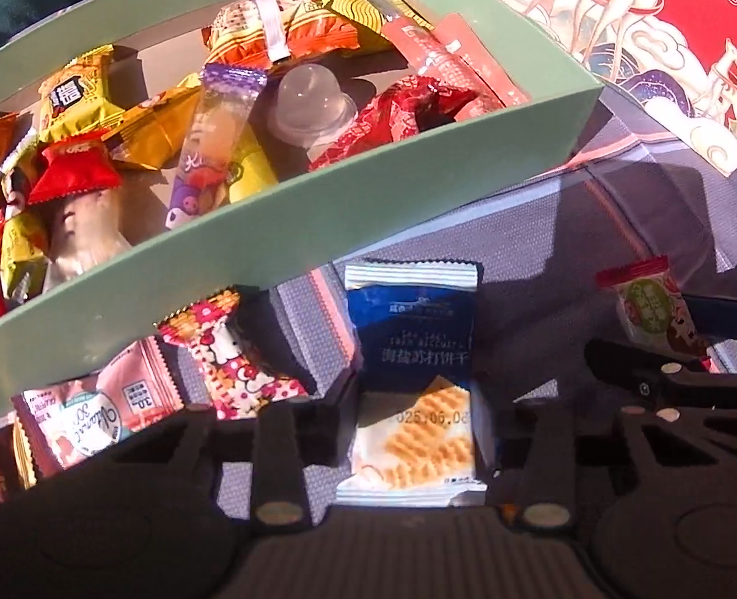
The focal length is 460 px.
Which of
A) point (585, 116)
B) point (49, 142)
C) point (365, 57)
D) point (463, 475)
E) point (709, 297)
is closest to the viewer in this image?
point (463, 475)

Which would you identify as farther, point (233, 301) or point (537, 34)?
point (537, 34)

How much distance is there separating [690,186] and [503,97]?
5.16 inches

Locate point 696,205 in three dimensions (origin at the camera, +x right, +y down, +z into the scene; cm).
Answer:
(19.7, -5.4, 21.7)

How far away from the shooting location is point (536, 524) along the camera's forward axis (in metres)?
0.057

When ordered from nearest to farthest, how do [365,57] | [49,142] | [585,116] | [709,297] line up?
[709,297] → [585,116] → [49,142] → [365,57]

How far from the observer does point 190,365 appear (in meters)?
0.173

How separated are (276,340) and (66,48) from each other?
0.266 m

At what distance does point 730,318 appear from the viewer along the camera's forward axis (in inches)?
6.04

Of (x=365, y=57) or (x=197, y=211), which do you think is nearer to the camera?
(x=197, y=211)

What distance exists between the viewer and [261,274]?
175mm

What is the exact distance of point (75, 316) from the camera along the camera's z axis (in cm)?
13.6

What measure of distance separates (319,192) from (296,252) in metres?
0.032

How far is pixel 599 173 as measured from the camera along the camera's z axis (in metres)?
0.223

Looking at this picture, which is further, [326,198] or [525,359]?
[525,359]

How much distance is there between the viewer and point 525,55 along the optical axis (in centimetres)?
20.9

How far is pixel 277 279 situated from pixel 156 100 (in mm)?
111

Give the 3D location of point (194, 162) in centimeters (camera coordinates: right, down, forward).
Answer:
(-7.2, -5.4, 17.1)

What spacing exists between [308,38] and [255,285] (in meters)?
0.131

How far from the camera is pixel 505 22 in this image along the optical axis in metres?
0.208

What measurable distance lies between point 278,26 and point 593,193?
187mm

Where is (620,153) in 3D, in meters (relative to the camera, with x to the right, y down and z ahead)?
(0.149, -0.086, 0.231)

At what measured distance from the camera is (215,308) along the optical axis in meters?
0.168
